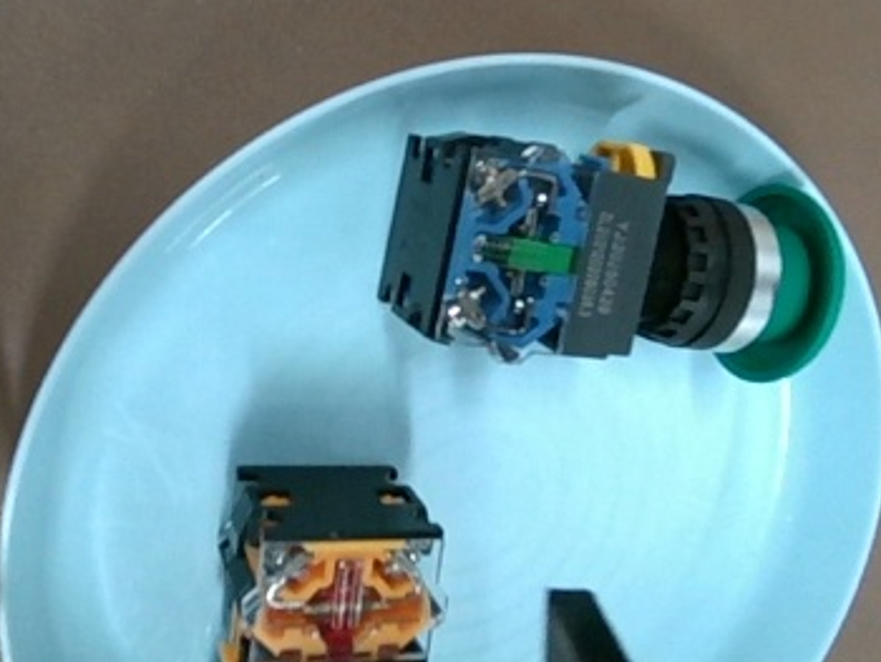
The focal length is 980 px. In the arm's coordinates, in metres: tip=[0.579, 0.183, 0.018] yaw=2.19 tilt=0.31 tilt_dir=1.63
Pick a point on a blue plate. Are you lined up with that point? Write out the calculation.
Blue plate: at (668, 487)
Spot straight below the gripper: (268, 606)
Gap right in the picture ≈ 0.097 m
Gap up in the picture ≈ -0.007 m (as if seen from straight overhead; perspective puts the point's pixel above the landing spot)
Picture right, in the arm's axes = (cos(yaw), sin(yaw)) = (cos(2.19), sin(2.19)) = (-0.580, 0.814)
Picture up, in the arm's axes = (-sin(yaw), cos(yaw)) = (-0.814, -0.580)
Move = gap right × picture right + gap up × picture up = 0.097 × (-0.580, 0.814) + (-0.007) × (-0.814, -0.580) = (-0.051, 0.083) m
Goal = tip + move = (0.579, 0.183) + (-0.051, 0.083) = (0.528, 0.266) m
Distance to move = √((-0.051)² + 0.083²) = 0.097 m
Lined up (within 0.02 m)? 0.097 ≥ 0.02, so no
